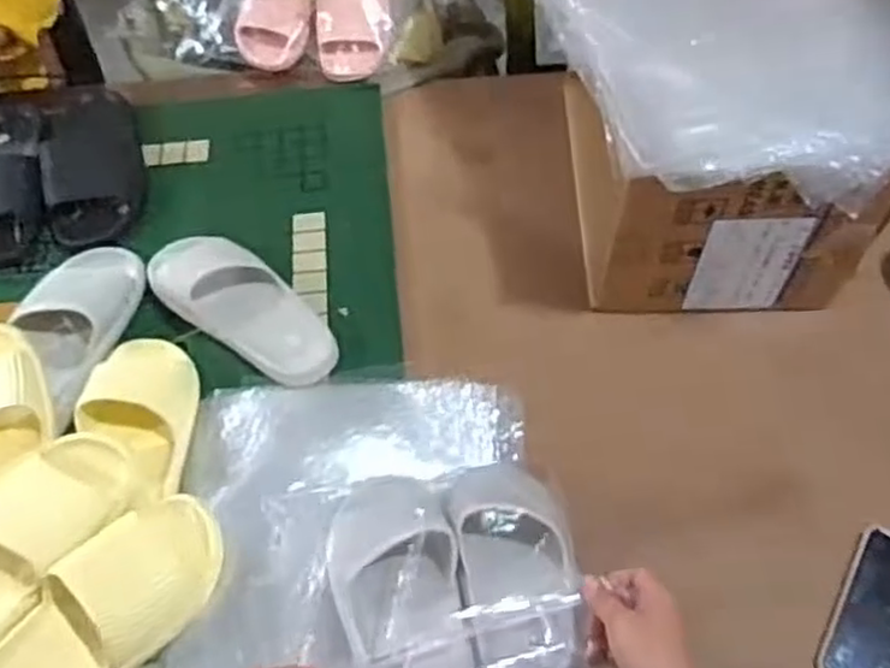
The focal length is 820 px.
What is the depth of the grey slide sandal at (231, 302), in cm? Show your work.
Endpoints: (161, 248), (335, 366)
Real span ≈ 22.8 cm
Span in pixels = sqrt((335 - 161)^2 + (366 - 248)^2) = 210 px
Distance from the camera = focal length * real span / span in pixels = 820 * 22.8 / 210 = 89.0 cm
